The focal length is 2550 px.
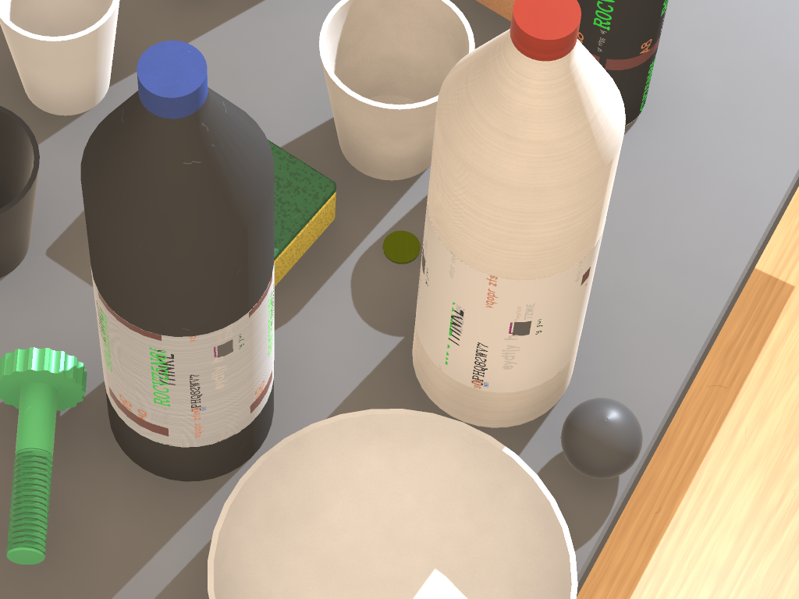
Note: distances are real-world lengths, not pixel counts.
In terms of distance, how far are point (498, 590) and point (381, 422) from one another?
10.5 cm

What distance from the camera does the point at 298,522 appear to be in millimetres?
1315

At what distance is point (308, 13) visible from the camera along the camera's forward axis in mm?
1493

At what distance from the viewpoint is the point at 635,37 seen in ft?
4.527

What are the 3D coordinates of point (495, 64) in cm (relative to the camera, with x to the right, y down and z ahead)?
(4.3, -10.5, 114.2)

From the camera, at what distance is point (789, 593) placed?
2.302 m

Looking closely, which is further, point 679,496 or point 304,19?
point 679,496

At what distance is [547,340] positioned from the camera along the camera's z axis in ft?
4.227

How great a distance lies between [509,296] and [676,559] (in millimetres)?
1116

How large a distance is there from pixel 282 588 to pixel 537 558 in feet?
0.430

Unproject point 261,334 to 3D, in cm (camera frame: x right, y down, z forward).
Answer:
(-6.7, 1.7, 124.7)

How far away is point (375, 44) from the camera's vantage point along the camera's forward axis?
142.8cm

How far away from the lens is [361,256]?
141.1cm

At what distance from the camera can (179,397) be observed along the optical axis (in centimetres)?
125.6

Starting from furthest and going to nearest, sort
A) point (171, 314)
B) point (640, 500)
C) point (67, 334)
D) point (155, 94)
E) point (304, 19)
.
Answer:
point (640, 500) > point (304, 19) > point (67, 334) > point (171, 314) > point (155, 94)

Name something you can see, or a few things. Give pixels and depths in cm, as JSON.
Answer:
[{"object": "ball", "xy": [601, 438], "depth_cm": 131.5}, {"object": "bottle", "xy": [182, 270], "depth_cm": 115.1}]

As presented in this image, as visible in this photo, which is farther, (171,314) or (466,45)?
(466,45)

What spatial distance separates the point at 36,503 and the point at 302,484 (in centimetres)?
13.6
